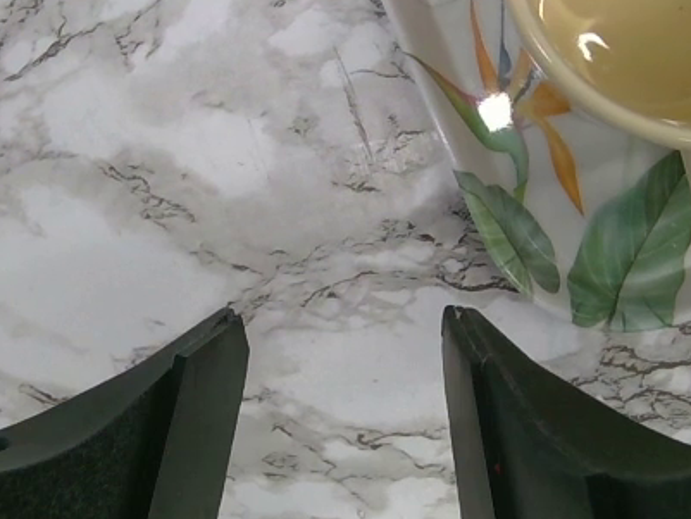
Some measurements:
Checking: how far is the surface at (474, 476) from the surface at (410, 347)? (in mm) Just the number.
134
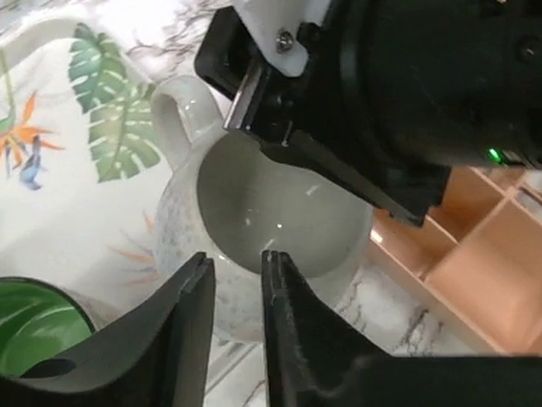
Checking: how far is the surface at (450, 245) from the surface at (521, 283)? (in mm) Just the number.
68
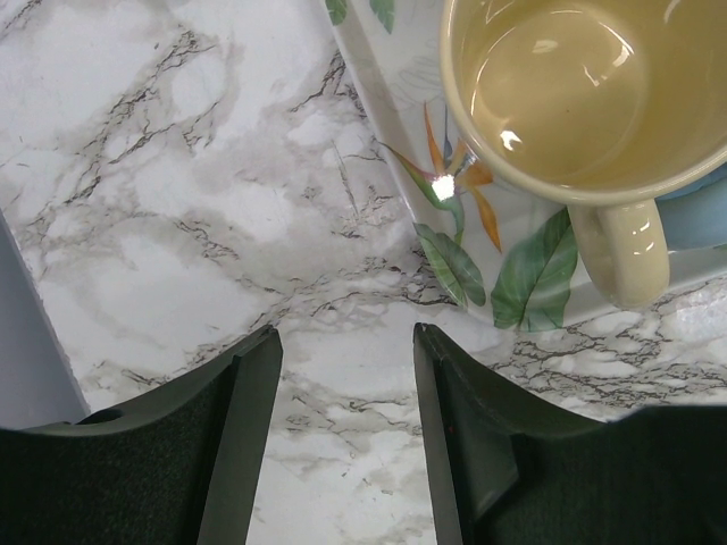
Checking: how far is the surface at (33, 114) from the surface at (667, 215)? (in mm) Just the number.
319
